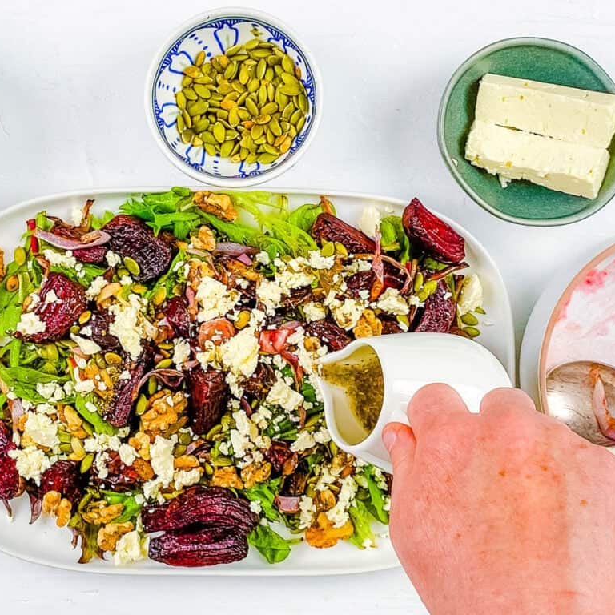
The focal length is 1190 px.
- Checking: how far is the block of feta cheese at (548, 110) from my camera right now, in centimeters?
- 73.4 centimeters.
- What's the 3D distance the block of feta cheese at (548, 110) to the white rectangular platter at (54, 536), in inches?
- 16.2 inches.
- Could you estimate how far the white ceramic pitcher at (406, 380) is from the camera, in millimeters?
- 596 millimeters.
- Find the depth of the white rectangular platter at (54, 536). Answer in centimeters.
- 76.0 centimeters.
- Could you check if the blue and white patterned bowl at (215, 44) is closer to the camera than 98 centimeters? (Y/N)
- Y.
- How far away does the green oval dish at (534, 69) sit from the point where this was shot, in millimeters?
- 754 millimeters.
